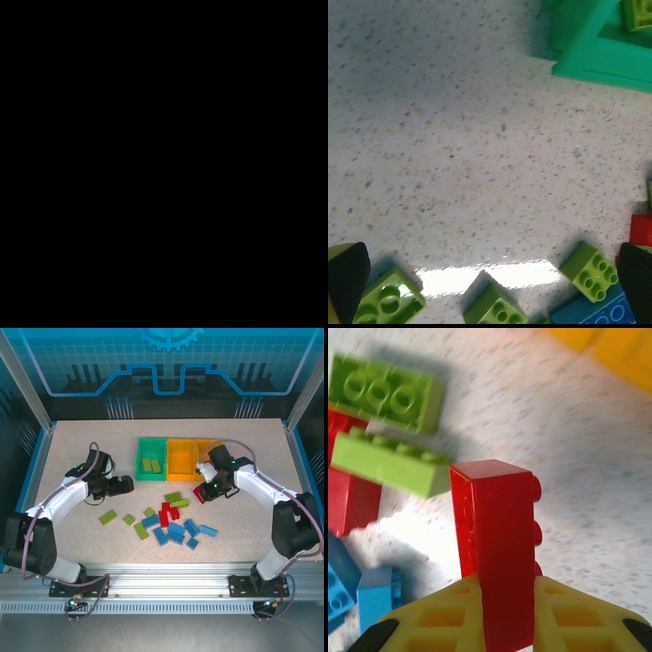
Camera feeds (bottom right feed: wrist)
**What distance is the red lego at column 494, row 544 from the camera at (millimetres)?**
82mm

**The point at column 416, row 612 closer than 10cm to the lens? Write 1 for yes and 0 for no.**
1

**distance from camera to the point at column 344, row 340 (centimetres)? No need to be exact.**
18cm

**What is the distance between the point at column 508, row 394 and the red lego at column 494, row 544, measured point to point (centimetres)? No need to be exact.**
11cm

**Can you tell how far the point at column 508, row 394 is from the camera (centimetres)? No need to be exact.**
16cm

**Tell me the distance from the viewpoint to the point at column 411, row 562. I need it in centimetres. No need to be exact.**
19cm

